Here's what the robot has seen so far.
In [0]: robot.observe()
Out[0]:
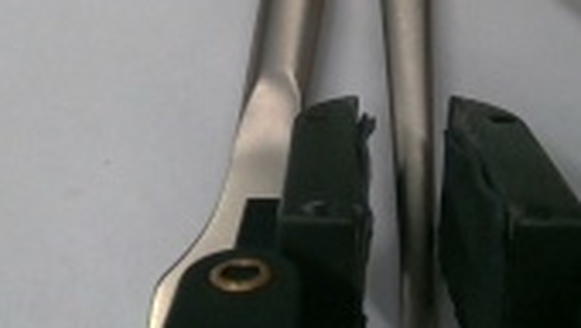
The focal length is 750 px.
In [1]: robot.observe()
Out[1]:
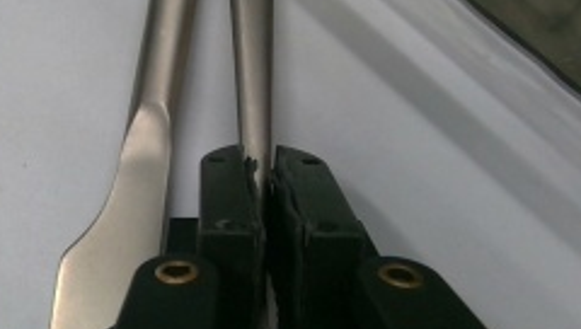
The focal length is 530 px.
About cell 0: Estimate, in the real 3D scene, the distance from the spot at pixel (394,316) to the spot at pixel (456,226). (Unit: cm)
2.3
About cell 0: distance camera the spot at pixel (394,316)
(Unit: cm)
10.4
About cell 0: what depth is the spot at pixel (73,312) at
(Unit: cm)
12.0
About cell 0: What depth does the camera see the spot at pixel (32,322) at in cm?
12.0
